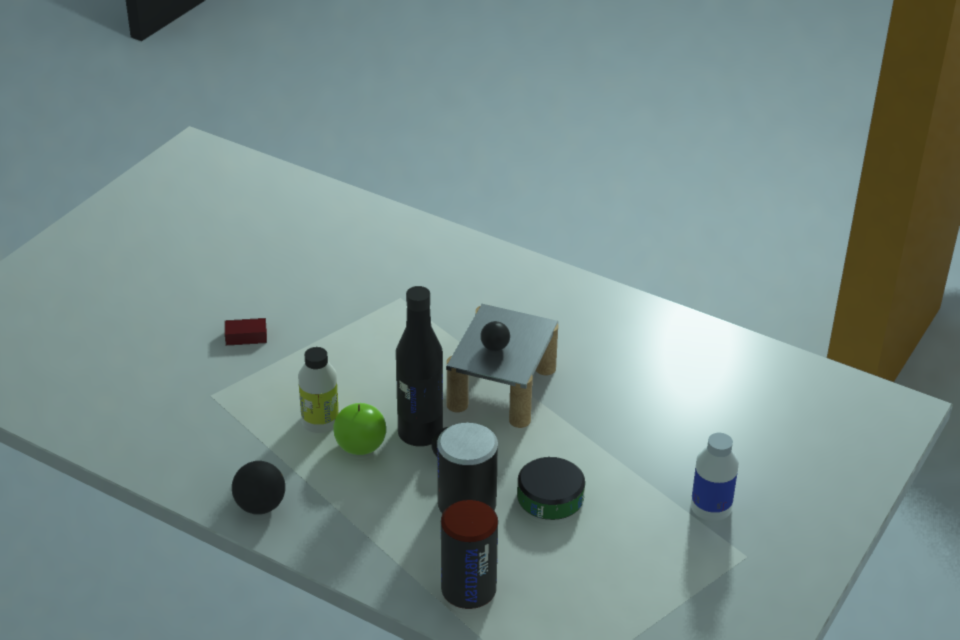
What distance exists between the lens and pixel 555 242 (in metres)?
3.806

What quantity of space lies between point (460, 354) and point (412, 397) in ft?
0.367

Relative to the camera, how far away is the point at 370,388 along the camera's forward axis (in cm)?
224.9

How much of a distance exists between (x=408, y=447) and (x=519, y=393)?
0.530 feet

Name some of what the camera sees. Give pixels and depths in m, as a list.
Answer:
- can (469, 554): 1.882 m

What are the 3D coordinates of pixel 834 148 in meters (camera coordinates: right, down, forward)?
(0.886, -0.429, 4.128)

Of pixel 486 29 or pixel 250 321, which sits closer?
pixel 250 321

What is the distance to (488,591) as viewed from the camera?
1935mm

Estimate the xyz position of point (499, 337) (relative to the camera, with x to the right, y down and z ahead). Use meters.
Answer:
(0.026, 0.023, 2.166)

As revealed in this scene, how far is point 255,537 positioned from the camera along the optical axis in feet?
6.665

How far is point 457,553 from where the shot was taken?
1.885 meters

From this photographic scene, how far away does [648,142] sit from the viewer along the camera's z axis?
4140mm

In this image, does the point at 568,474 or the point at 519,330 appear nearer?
the point at 568,474

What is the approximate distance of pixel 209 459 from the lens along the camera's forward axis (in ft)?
7.014

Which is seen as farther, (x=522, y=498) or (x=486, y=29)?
(x=486, y=29)

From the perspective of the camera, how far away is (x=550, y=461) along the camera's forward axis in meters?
2.091

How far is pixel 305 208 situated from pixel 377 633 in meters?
0.796

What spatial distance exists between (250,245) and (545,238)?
1.409m
